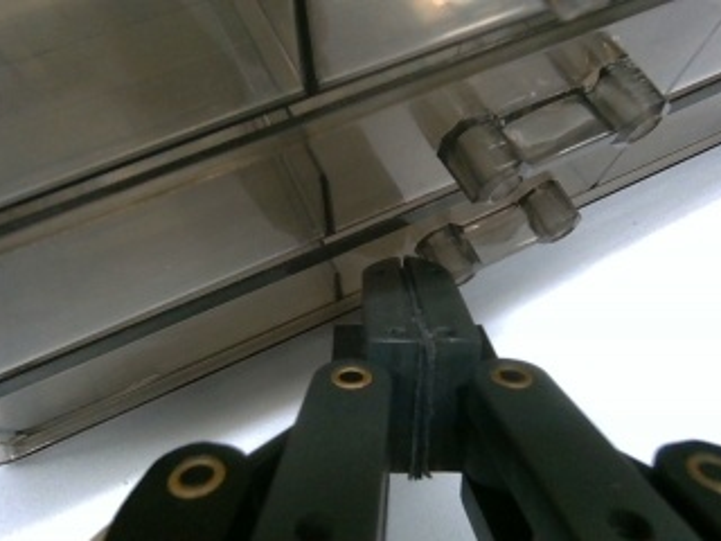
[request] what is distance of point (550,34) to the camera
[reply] Point (550,34) sits about 6.4 centimetres away.
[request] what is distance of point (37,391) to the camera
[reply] Point (37,391) sits about 8.7 centimetres away.
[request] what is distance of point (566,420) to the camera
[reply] Point (566,420) sits about 6.2 centimetres away.
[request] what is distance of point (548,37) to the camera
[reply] Point (548,37) sits about 6.4 centimetres away.
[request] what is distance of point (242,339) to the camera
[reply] Point (242,339) sits about 11.1 centimetres away.
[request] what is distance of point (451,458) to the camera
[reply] Point (451,458) sits about 7.7 centimetres away.
